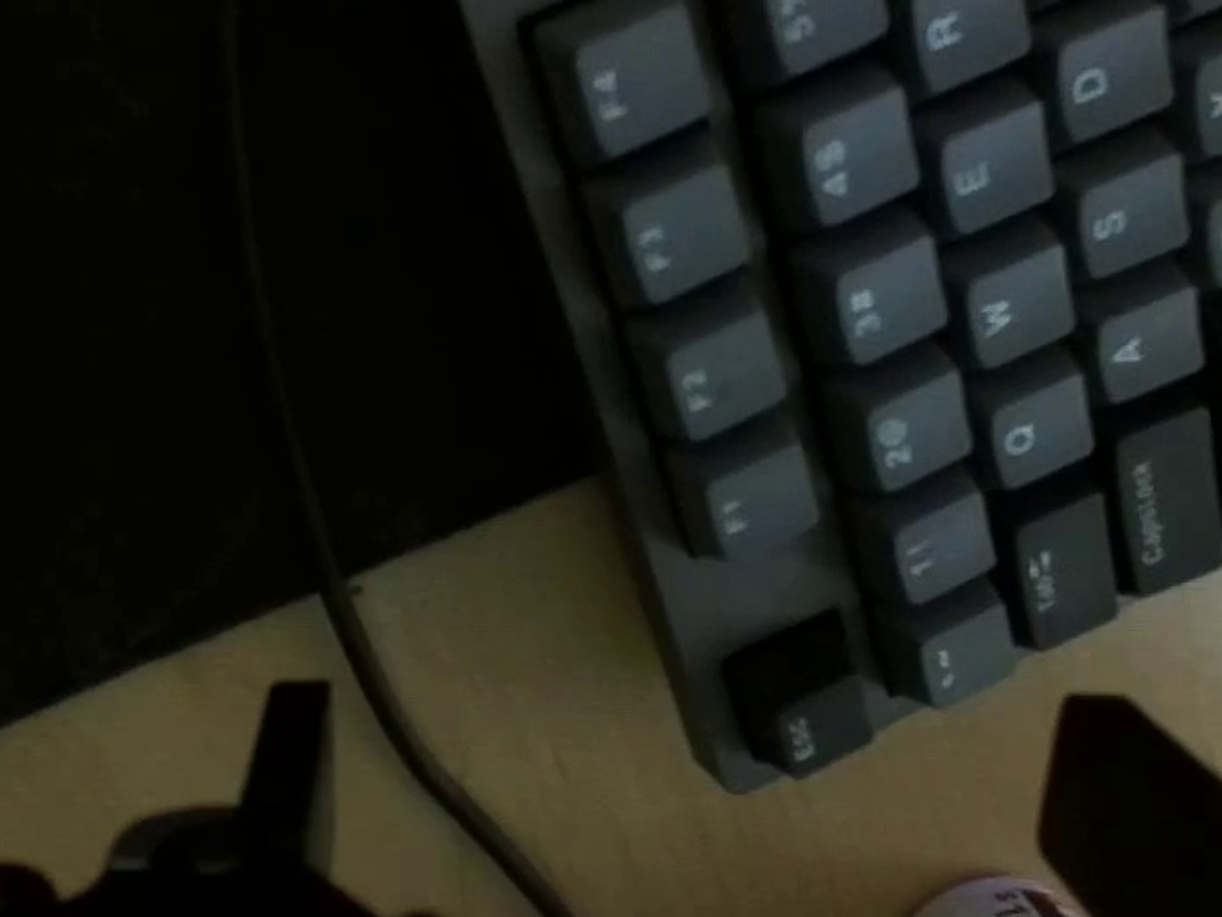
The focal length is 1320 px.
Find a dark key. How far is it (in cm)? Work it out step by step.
Position in the image: (1100, 42)
Opposite edges: (1040, 89), (1166, 36)
Apparent size = sqrt((1166 - 1040)^2 + (89 - 36)^2) = 137 px
Actual size: about 1.7 cm
Distance from the camera = focal length * actual size / apparent size = 1320 * 1.7 / 137 = 16.4 cm
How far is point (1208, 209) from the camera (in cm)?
17.7
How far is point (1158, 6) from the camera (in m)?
0.165
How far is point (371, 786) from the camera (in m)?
0.221
